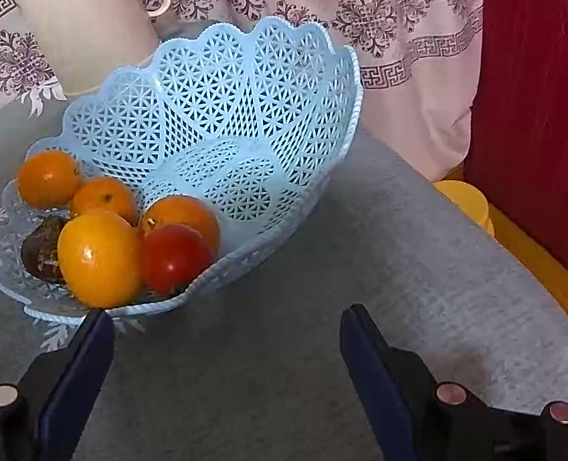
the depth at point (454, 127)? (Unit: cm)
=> Close to 96.4 cm.
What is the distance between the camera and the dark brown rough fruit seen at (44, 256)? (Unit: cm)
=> It's about 17.1 cm away.
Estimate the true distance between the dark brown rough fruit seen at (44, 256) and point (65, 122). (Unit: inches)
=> 5.0 in
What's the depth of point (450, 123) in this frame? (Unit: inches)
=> Maybe 37.2 in.
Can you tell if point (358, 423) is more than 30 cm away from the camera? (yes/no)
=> no
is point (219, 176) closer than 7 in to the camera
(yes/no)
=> no
